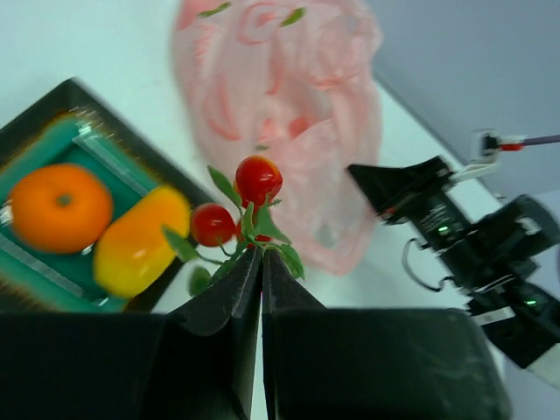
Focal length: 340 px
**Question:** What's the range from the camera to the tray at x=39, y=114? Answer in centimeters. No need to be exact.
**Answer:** Looks like 32 cm.

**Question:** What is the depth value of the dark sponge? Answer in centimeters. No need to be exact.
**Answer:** There isn't a dark sponge in this view.

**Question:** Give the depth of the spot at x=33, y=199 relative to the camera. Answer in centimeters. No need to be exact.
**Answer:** Depth: 27 cm.

